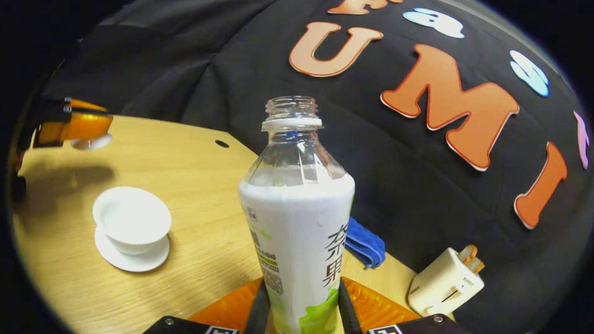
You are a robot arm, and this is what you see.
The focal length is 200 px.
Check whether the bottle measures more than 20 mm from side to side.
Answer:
Yes
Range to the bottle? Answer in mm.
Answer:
81 mm
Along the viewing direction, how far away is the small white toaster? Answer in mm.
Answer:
292 mm
